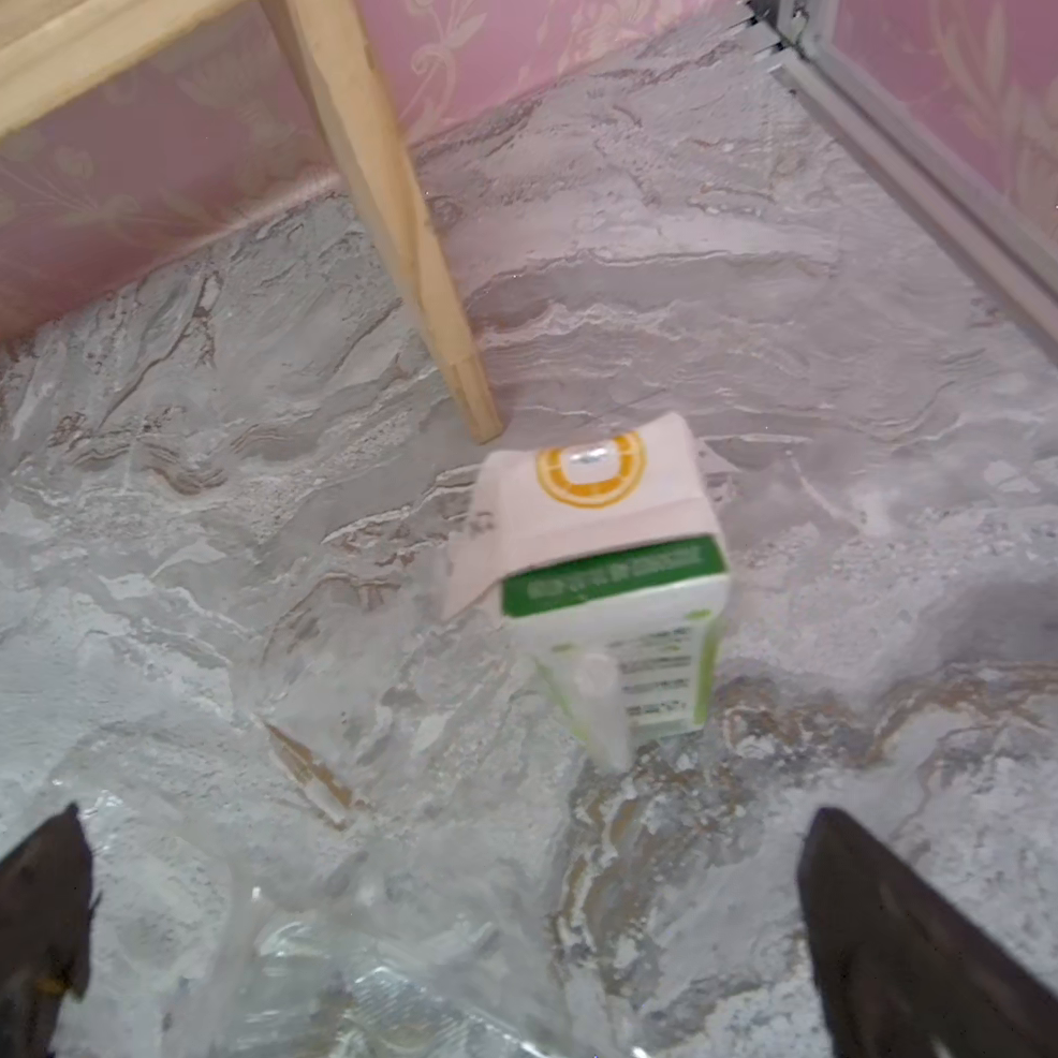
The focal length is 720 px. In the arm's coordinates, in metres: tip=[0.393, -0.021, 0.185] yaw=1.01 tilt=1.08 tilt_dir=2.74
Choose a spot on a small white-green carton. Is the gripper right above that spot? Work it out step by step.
Small white-green carton: pixel (606, 581)
Where the gripper would land: (583, 922)
Gap right in the image ≈ 0.025 m
Gap up in the image ≈ 0.045 m
Image right, in the arm's axes = (cos(yaw), sin(yaw)) = (cos(1.01), sin(1.01)) = (0.532, 0.847)
Image up, in the arm's axes = (-sin(yaw), cos(yaw)) = (-0.847, 0.532)
Move = gap right * image right + gap up * image up = 0.025 * (0.532, 0.847) + 0.045 * (-0.847, 0.532) = (-0.025, 0.045) m
New position = tip + move = (0.393, -0.021) + (-0.025, 0.045) = (0.368, 0.024) m
Distance to move = sqrt((-0.025)^2 + 0.045^2) = 0.051 m
Lined up (within 0.02 m)? 0.051 >= 0.02, so no
